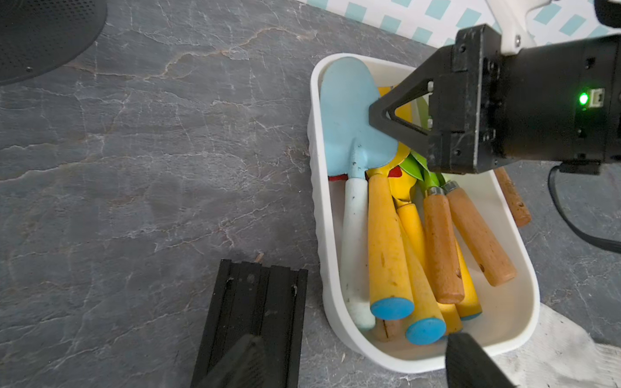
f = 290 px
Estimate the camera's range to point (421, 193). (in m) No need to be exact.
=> 0.25
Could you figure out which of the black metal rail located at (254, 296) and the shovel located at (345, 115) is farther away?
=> shovel
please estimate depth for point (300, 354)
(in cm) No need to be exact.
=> 21
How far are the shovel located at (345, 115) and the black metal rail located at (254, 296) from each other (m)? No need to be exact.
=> 0.14
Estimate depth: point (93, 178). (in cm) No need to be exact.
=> 23
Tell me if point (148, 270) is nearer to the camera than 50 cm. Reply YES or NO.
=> YES
